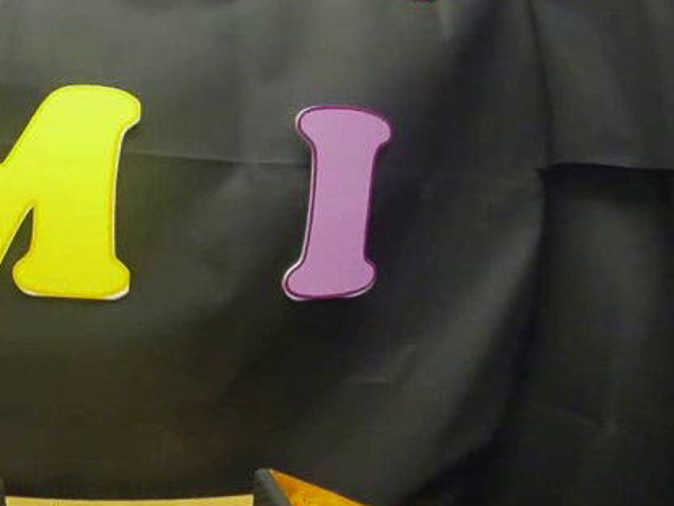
Prompt: Estimate depth: the spot at column 134, row 111.
1: 1.08 m
2: 0.65 m
Response: 2

Prompt: Please verify whether the lens is less than 1.5 m from the spot at column 567, row 193.
1: Yes
2: No
Response: 1

Prompt: Work out whether the spot at column 61, row 186 or the spot at column 426, row 57 is the more distant one.
1: the spot at column 61, row 186
2: the spot at column 426, row 57
Response: 2

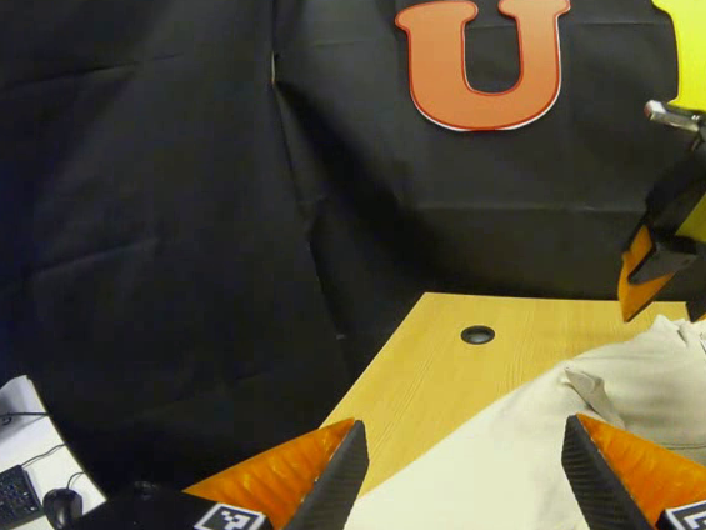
Prompt: Estimate depth: the spot at column 377, row 403.
1: 0.94 m
2: 0.49 m
3: 0.26 m
Response: 2

Prompt: Please verify whether the lens is less than 2 m from the spot at column 276, row 210.
1: Yes
2: No
Response: 1

Prompt: Work out whether the spot at column 685, row 66 or the spot at column 374, row 166 is the more distant one.
1: the spot at column 685, row 66
2: the spot at column 374, row 166
Response: 2

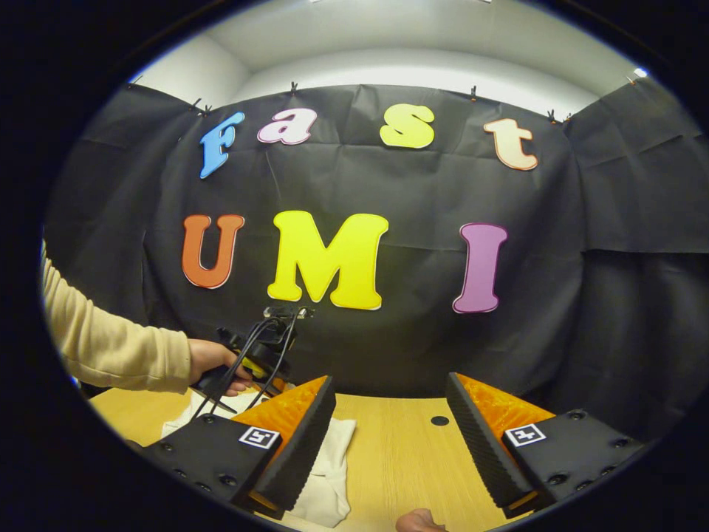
Prompt: Estimate depth: the table at column 398, row 451.
1: 0.57 m
2: 0.20 m
3: 0.28 m
4: 0.40 m
Response: 4

Prompt: Please verify whether the lens is less than 0.4 m from the spot at column 359, row 114.
1: Yes
2: No
Response: 2

